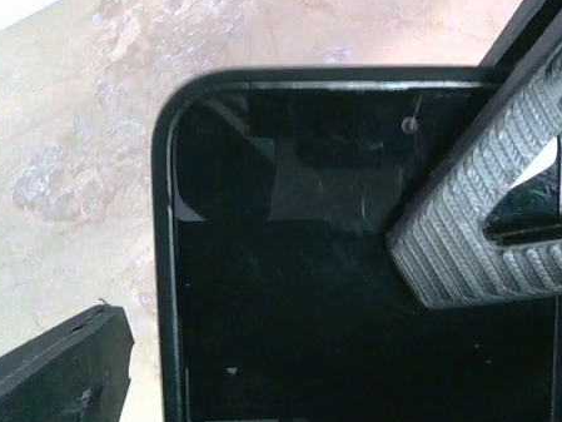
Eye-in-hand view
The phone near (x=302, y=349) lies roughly 1 centimeter from the fingertips.
